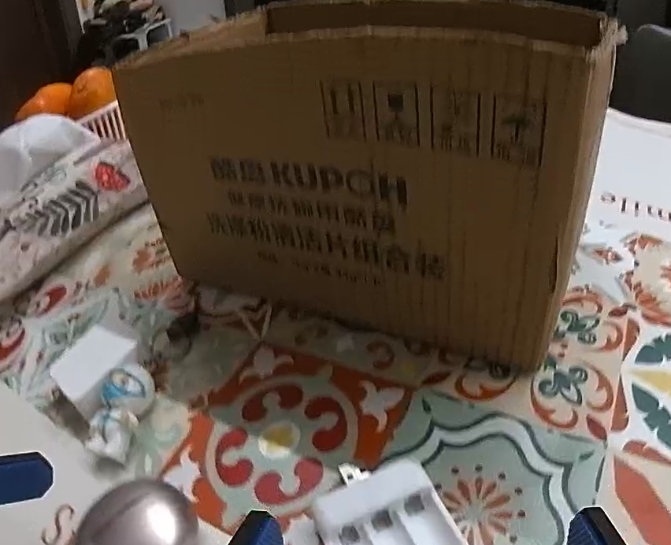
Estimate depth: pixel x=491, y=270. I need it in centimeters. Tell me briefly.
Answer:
The depth of pixel x=491, y=270 is 18.3 cm.
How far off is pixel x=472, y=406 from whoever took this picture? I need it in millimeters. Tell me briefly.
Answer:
Pixel x=472, y=406 has a depth from the camera of 203 mm.
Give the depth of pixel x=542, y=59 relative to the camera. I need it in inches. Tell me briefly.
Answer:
The camera is separated from pixel x=542, y=59 by 5.0 in.
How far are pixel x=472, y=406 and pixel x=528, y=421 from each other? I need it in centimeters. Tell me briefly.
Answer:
The vector from pixel x=472, y=406 to pixel x=528, y=421 has a length of 2.6 cm.
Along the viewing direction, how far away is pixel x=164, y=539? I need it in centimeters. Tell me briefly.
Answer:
Pixel x=164, y=539 sits 15.1 cm from the camera.
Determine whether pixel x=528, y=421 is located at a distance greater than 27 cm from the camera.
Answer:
Nope
